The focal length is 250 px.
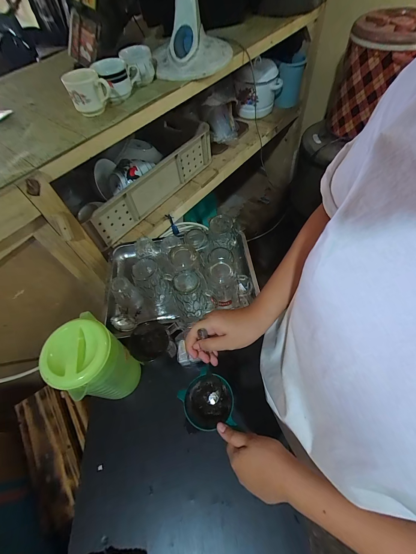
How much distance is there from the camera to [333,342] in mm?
211

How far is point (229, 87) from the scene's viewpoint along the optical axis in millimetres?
1030

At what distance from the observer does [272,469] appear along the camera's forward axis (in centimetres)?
30.8

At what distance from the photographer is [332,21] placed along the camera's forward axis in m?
1.014

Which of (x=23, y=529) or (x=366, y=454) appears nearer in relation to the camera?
(x=366, y=454)

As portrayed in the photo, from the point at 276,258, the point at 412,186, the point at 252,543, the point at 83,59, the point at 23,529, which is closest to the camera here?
the point at 412,186

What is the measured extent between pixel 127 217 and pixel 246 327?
603 mm

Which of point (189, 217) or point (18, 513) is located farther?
point (189, 217)

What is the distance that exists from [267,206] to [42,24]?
86.65 inches

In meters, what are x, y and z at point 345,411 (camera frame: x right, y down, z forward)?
(0.113, 0.110, 0.204)

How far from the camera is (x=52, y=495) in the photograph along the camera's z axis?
54.0cm

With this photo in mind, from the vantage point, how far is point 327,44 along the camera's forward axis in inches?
42.09

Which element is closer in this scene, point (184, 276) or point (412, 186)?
point (412, 186)

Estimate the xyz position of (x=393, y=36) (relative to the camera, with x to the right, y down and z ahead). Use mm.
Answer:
(568, -737, 762)

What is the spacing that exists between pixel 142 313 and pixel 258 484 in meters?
0.434

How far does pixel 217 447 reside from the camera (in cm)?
48.2

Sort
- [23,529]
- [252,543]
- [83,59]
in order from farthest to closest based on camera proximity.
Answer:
1. [83,59]
2. [23,529]
3. [252,543]

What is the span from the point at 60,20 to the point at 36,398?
8.488 feet

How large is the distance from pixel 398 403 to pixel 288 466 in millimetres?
208

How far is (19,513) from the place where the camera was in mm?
497

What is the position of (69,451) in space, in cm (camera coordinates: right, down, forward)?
(-32.6, 41.1, 58.7)

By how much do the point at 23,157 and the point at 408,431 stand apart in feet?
2.367

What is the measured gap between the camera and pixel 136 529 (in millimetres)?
424
